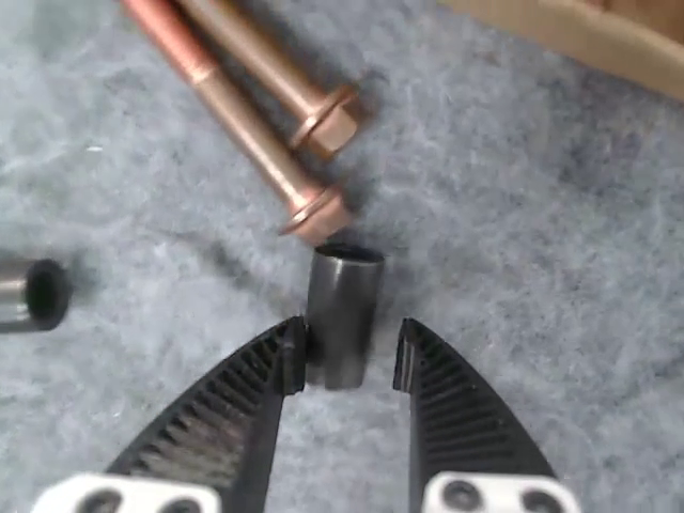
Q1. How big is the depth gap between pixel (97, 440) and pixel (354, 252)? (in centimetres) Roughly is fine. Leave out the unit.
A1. 3

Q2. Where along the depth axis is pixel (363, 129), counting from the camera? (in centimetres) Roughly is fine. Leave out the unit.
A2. 12

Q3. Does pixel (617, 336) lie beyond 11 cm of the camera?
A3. yes

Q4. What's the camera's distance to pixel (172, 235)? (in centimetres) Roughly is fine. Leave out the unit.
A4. 14

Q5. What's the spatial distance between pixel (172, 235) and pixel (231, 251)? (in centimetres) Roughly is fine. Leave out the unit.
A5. 2

